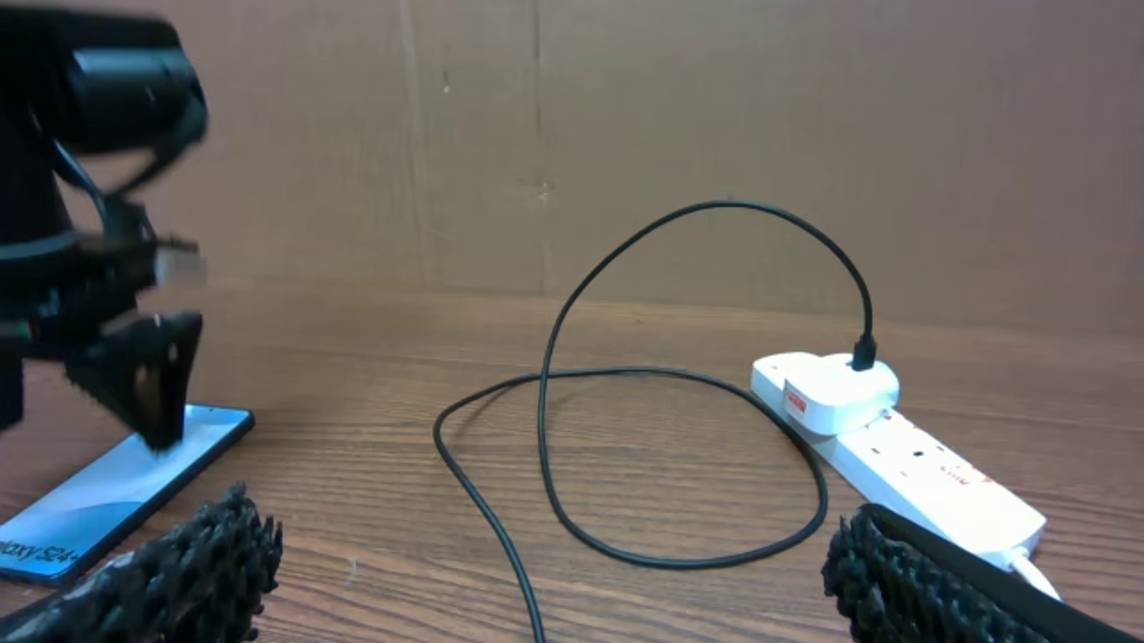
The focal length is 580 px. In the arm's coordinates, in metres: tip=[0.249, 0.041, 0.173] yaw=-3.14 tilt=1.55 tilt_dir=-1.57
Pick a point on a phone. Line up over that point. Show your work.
Phone: at (61, 534)
Going straight down, the gripper lands: below the image
Gap right in the image ≈ -0.301 m
Gap up in the image ≈ 0.173 m
Image right, in the arm's axes = (cos(yaw), sin(yaw)) = (cos(-3.14), sin(-3.14)) = (-1.000, -0.002)
Image up, in the arm's axes = (-sin(yaw), cos(yaw)) = (0.002, -1.000)
Move = gap right · image right + gap up · image up = -0.301 · (-1.000, -0.002) + 0.173 · (0.002, -1.000) = (0.301, -0.172) m
Goal = tip + move = (0.249, 0.041) + (0.301, -0.172) = (0.550, -0.131) m
Distance to move = √(0.301² + (-0.172)²) = 0.347 m
Lined up before the move (within 0.02 m)? 0.347 ≥ 0.02, so no
